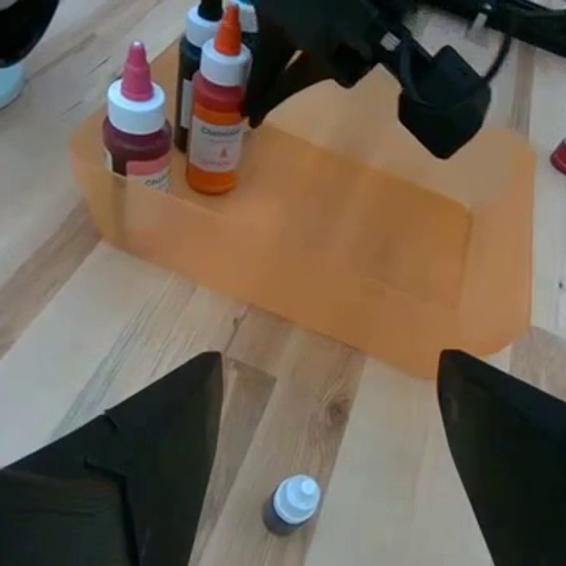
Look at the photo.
- Move the end effector until it points at the dark-red bottle at column 135, row 129 — how far in each direction, sideways and vertical, in inches? No need to be exact.
= 3 to the left; 2 up
- From fingertips to the small bottle at column 293, row 503, what's the distance, in inches? No need to be exact.
= 5
- What's the remaining forward stroke to the dark-red bottle at column 135, row 129, in inches? No need to be exact.
= 6
